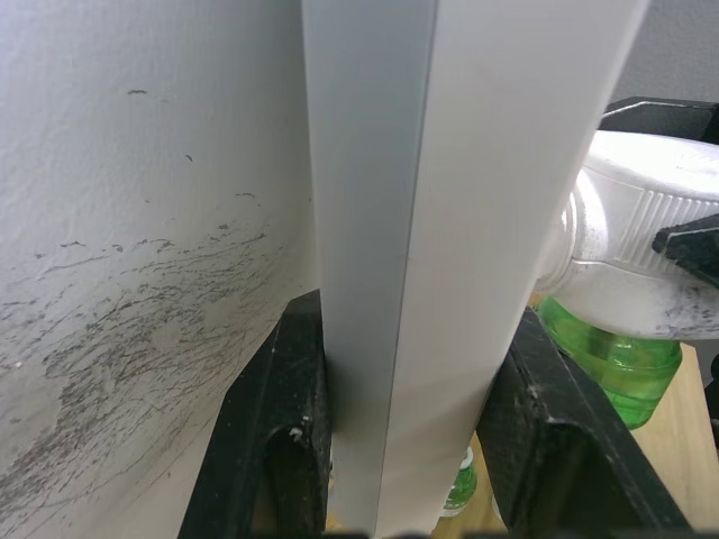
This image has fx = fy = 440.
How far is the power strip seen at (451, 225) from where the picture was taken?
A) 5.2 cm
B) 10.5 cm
A

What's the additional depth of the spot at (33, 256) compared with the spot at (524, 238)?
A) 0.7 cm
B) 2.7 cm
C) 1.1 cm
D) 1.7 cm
B

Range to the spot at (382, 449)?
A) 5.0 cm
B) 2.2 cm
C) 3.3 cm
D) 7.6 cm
D

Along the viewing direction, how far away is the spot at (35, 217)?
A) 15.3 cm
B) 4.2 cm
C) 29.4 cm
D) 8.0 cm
D

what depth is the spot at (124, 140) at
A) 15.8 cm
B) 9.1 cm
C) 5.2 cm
B

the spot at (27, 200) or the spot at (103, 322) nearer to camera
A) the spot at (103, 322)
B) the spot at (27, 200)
B

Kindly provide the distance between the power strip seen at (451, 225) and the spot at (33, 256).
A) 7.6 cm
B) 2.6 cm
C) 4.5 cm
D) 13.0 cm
A

